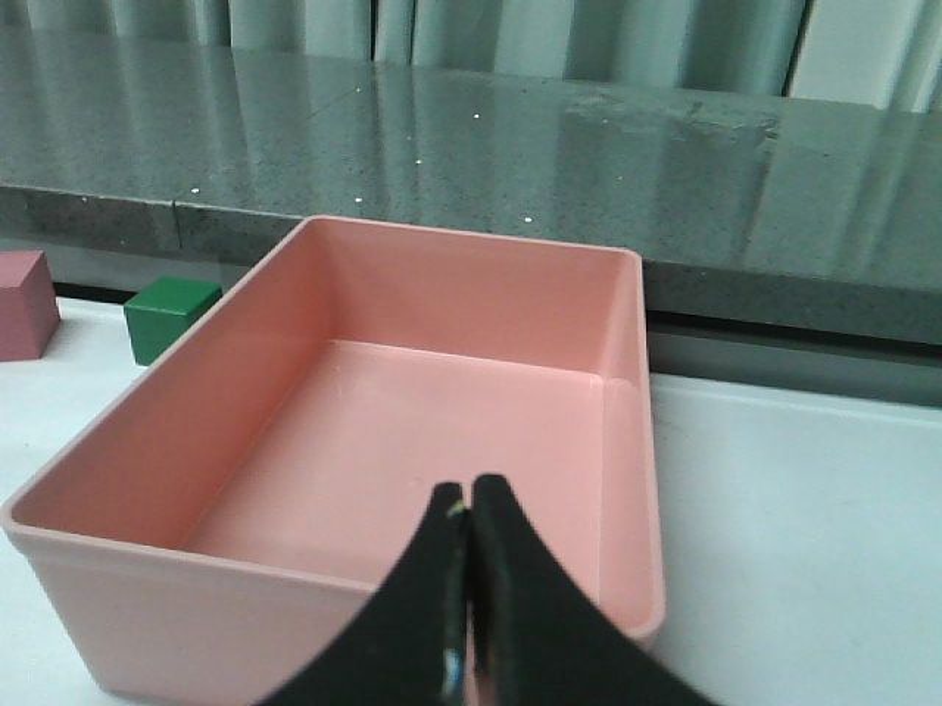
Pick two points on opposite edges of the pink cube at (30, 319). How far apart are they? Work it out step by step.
Actual size ≈ 8.0 cm
Opposite edges: (30, 250), (30, 358)
Size in the image = 358 - 250 = 108 px
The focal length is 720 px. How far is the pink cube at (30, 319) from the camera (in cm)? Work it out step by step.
Distance = focal length * actual size / size in the image = 720 * 8.0 / 108 = 53.3 cm
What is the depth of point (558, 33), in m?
1.050
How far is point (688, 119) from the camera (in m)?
0.870
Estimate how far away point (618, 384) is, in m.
0.454
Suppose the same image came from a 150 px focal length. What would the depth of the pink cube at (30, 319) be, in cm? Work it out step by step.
Distance = focal length * actual size / size in the image = 150 * 8.0 / 108 = 11.1 cm
